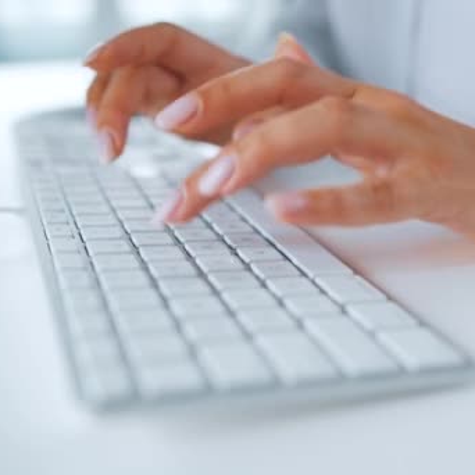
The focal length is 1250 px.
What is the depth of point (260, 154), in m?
0.410
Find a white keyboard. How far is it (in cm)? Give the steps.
Location: (204, 286)
Edges: (34, 207), (467, 378)
Size in pixels = √((467 − 34)² + (378 − 207)²) = 466 px
True size ≈ 14.0 cm
Depth = focal length × true size ÷ size in pixels = 1250 × 14.0 ÷ 466 = 37.6 cm
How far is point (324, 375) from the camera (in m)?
0.337
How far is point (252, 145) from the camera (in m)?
0.410
